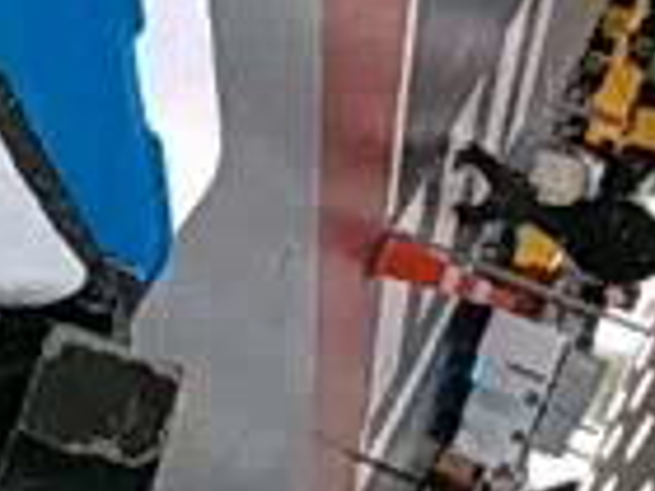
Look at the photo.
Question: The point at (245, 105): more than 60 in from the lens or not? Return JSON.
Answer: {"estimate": true}

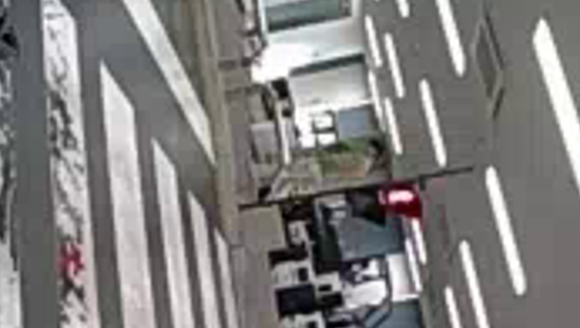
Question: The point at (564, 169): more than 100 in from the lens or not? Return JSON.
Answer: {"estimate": true}

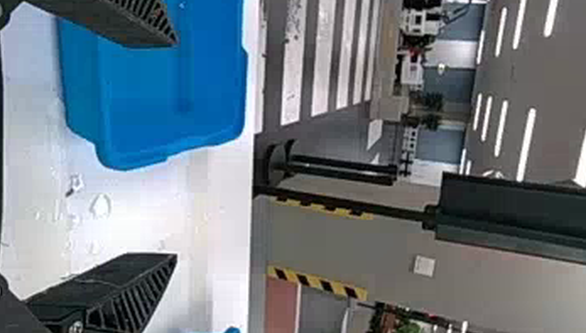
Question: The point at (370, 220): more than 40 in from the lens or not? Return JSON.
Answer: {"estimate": true}

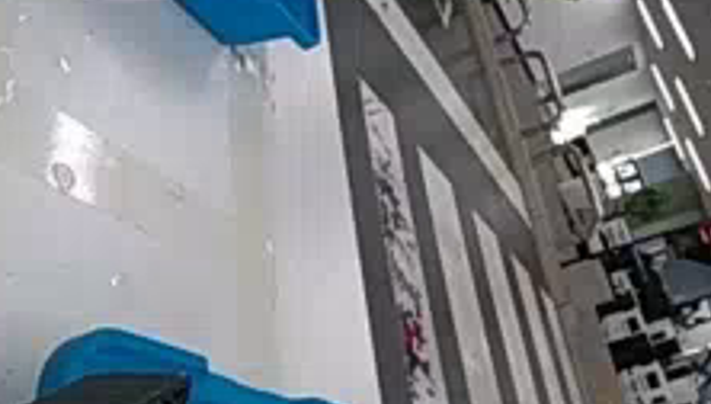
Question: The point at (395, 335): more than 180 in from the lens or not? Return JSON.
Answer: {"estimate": false}

